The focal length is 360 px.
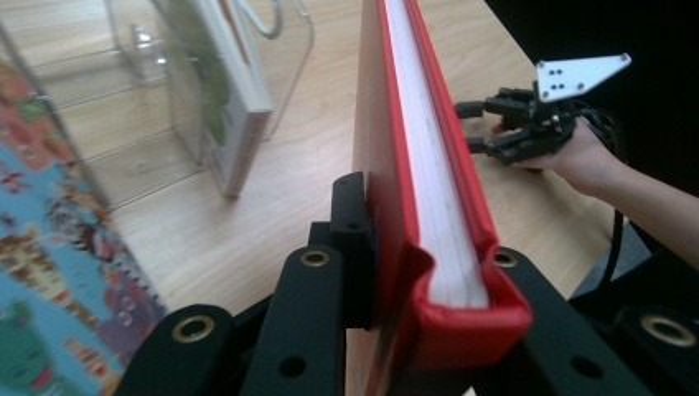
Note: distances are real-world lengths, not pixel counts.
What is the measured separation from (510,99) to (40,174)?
47.3 cm

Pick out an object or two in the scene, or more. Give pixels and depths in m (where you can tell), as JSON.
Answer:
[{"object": "clear rack", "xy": [173, 99]}, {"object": "red book", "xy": [396, 165], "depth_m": 0.071}, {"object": "blue picture book", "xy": [50, 279], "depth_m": 0.175}]

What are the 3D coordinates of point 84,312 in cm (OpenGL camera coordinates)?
(-13.7, -5.9, -18.4)

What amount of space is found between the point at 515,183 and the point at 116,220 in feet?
1.507

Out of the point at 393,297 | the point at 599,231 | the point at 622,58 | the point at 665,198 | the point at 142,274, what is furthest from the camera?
the point at 599,231

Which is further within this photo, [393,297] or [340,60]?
[340,60]

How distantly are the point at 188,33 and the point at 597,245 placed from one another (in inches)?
22.15

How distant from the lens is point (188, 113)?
0.941 feet

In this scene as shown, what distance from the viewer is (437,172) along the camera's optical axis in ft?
0.234

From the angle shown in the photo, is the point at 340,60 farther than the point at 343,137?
Yes

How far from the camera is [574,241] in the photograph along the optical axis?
488 mm

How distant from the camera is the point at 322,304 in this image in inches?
2.52

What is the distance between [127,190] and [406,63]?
11.05 inches

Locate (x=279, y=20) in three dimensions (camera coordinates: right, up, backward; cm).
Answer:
(-5.2, 13.1, -26.4)

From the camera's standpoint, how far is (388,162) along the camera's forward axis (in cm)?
8.0

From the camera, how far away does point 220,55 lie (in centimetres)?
22.2

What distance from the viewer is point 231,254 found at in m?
0.306

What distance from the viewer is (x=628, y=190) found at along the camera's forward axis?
1.334 feet
